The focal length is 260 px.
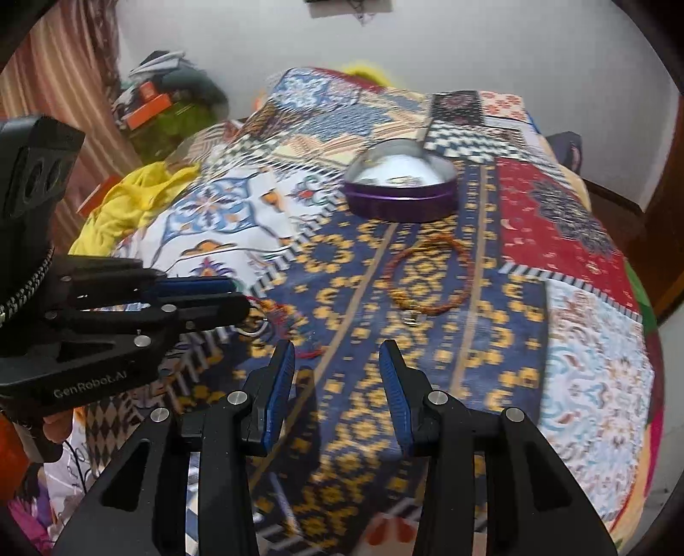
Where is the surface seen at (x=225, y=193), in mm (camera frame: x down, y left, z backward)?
(-89, 108, -237)

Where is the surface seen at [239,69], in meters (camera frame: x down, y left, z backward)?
(-1.299, 0.572, -1.141)

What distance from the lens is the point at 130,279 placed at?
0.384ft

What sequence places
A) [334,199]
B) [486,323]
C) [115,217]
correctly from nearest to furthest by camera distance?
[486,323] → [334,199] → [115,217]

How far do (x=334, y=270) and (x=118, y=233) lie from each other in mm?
591

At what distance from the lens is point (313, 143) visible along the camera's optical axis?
0.30 metres

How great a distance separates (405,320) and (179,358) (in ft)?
0.44

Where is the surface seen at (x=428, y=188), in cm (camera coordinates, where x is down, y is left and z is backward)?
(-7.1, -7.1, -18.0)

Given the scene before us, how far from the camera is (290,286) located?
18.3 centimetres

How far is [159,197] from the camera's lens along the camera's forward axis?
472 mm

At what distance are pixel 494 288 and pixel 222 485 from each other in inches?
6.66

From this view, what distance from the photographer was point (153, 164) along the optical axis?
21.91 inches

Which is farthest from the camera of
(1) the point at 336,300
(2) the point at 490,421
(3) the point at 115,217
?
(3) the point at 115,217

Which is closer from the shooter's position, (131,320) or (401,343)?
(131,320)

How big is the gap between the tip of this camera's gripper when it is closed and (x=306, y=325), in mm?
38

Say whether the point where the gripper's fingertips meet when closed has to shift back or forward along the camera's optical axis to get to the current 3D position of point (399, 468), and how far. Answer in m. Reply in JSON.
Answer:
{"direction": "back", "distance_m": 0.034}

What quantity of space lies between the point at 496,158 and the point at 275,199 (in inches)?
10.63

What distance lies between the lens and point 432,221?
20.2cm

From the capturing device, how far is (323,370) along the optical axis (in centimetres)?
13.9

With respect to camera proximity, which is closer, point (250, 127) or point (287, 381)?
point (287, 381)

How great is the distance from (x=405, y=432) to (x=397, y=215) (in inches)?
6.72

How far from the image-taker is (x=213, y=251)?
0.607 feet

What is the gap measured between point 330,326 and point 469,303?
0.09 m

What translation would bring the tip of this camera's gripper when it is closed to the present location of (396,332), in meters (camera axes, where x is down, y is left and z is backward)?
(-0.008, -0.035, -0.017)

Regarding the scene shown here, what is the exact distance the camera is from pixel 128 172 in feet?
4.20

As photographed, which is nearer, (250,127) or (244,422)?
(244,422)

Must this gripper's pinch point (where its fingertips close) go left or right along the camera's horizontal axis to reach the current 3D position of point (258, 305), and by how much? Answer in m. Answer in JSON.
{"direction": "left", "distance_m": 0.051}
